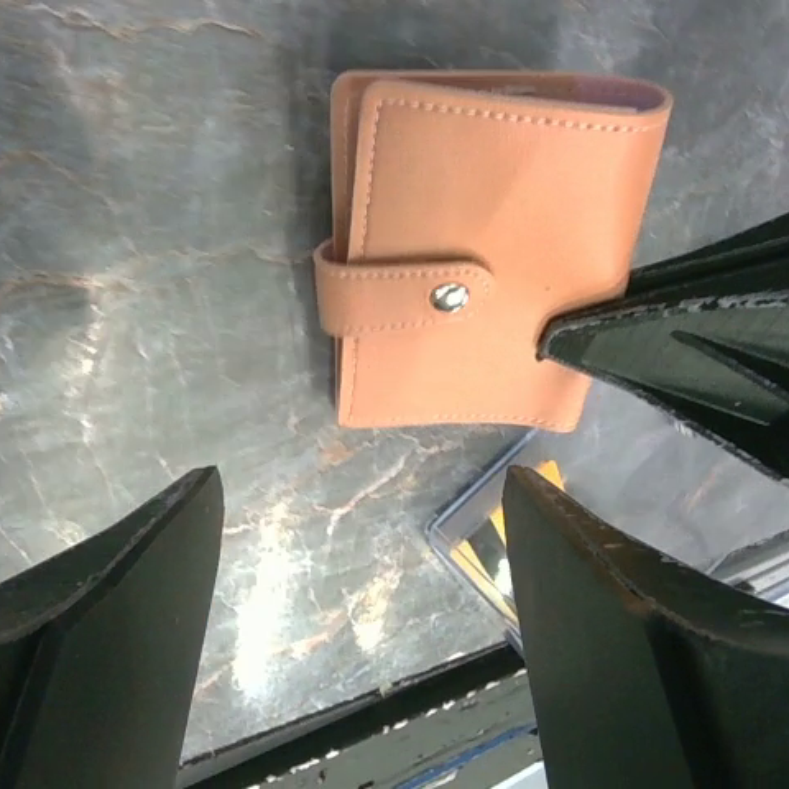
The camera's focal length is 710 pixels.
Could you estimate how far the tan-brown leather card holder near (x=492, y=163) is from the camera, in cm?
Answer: I'd say 15.9 cm.
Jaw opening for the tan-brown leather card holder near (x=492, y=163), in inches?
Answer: That'd be about 3.1 in.
